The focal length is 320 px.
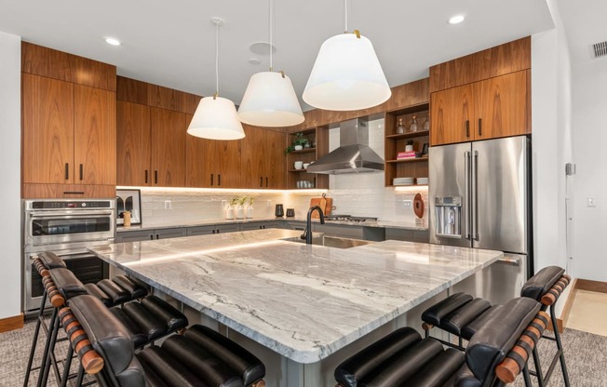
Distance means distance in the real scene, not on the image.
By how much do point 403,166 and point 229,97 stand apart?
2699 millimetres

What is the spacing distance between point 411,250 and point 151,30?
9.29ft

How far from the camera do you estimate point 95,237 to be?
136 inches

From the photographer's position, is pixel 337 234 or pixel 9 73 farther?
pixel 337 234

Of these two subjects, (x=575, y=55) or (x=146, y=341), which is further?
(x=575, y=55)

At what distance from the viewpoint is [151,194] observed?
446 centimetres

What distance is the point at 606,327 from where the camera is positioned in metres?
3.00

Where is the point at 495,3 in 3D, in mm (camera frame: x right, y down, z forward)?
(1472, -1458, 2469)

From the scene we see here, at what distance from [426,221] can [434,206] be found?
76cm

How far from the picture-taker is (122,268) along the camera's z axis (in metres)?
1.63

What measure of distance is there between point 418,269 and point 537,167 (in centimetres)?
225

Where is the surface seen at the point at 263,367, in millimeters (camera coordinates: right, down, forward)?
(-125, 550, 1016)

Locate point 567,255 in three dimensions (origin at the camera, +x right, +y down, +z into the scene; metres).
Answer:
(2.90, 0.68, 3.54)

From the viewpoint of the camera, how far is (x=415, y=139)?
173 inches

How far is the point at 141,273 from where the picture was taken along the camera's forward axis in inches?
57.2

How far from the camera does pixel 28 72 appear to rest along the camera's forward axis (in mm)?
3094

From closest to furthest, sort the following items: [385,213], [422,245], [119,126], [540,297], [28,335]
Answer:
[540,297], [422,245], [28,335], [119,126], [385,213]

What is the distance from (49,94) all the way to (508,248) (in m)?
4.68

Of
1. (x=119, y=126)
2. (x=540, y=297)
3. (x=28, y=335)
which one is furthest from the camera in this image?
(x=119, y=126)

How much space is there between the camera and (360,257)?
5.89ft

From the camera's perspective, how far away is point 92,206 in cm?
345

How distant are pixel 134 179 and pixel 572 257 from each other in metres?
5.56

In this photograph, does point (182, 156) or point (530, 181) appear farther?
point (182, 156)
